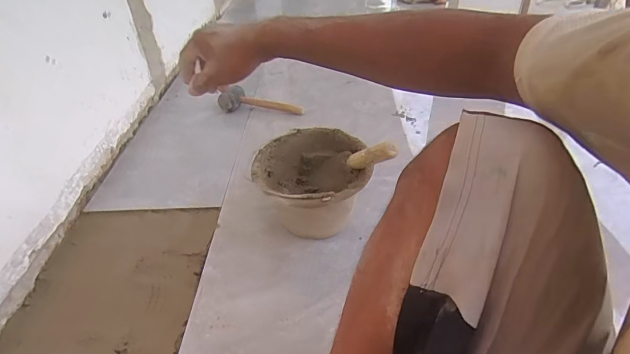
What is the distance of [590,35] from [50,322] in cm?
95.1

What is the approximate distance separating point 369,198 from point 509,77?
598 millimetres

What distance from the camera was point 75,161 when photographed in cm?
95.1

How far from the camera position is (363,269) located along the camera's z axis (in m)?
0.39

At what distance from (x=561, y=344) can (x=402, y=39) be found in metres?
0.30

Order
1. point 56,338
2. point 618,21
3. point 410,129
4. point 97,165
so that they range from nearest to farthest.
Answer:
1. point 618,21
2. point 56,338
3. point 97,165
4. point 410,129

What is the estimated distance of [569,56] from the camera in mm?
271

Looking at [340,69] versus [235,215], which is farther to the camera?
[235,215]

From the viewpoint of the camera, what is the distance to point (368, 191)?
37.55 inches

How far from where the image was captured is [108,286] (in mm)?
811

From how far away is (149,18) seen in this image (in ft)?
4.39

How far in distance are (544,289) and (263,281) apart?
0.56 metres

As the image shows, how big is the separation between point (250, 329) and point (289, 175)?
0.36 meters

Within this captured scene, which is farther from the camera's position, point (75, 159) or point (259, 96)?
point (259, 96)

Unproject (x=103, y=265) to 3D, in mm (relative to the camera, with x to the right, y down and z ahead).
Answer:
(-468, 195, 848)

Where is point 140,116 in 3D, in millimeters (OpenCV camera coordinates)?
(-595, -207, 1302)

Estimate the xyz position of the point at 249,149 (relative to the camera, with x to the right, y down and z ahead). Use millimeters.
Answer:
(-197, -81, 1144)

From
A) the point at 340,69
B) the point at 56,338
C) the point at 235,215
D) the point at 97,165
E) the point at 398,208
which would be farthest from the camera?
the point at 97,165

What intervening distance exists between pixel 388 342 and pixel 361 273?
0.07m

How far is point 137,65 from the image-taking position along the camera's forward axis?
49.83 inches

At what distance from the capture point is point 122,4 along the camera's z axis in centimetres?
118.3

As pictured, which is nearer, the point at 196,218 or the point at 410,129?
the point at 196,218

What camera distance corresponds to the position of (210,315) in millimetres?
719
